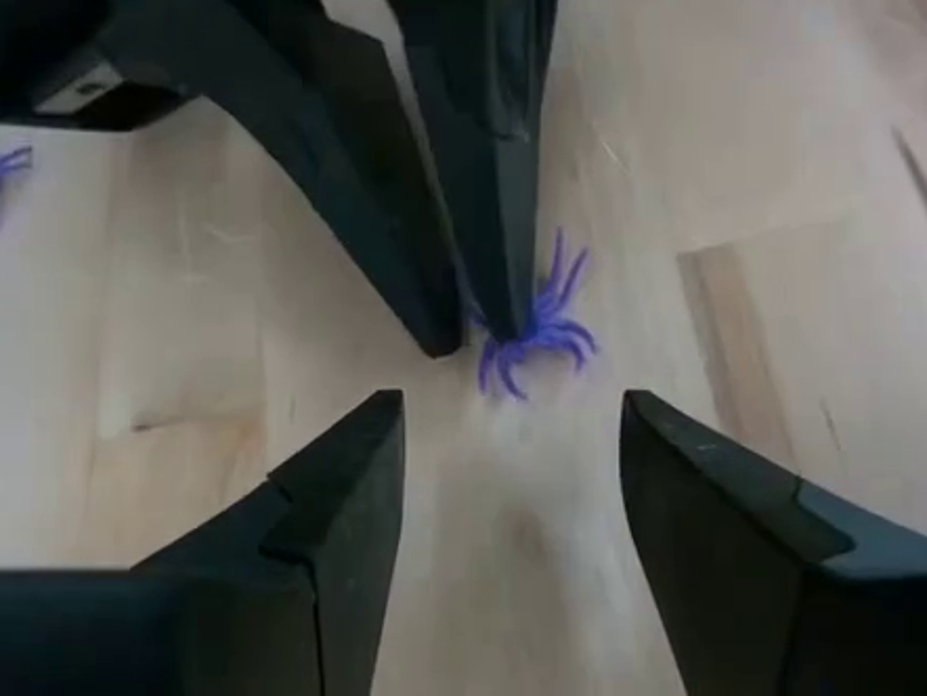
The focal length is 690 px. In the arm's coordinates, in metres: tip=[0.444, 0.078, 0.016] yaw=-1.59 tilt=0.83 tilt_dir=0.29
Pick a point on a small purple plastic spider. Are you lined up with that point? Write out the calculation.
Small purple plastic spider: pixel (552, 332)
Where the gripper would land if it went straight down: (548, 456)
Error right in the picture ≈ 0.003 m
Error up in the picture ≈ 0.023 m
Picture right, in the arm's axes = (cos(yaw), sin(yaw)) = (cos(-1.59), sin(-1.59)) = (-0.019, -1.000)
Picture up, in the arm's axes = (-sin(yaw), cos(yaw)) = (1.000, -0.019)
Move = error right × picture right + error up × picture up = 0.003 × (-0.019, -1.000) + 0.023 × (1.000, -0.019) = (0.023, -0.003) m
Target = tip + move = (0.444, 0.078) + (0.023, -0.003) = (0.467, 0.075) m
Length of the move = √(0.023² + (-0.003)²) = 0.023 m
Lined up (within 0.02 m)? 0.023 ≥ 0.02, so no
